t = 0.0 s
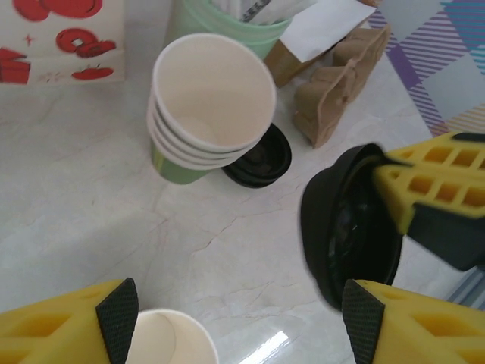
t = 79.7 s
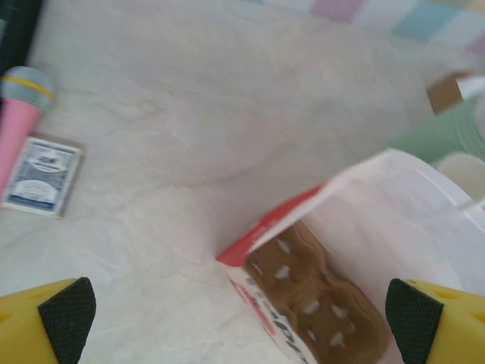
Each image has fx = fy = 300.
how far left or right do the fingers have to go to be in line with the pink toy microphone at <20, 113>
Maybe 0.264m left.
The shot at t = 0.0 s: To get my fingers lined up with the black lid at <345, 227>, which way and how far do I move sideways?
0.064m right, more or less.
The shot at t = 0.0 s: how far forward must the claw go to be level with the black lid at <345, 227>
That'd be 0.080m.
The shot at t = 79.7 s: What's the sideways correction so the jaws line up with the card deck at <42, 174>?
I'd say 0.240m left.
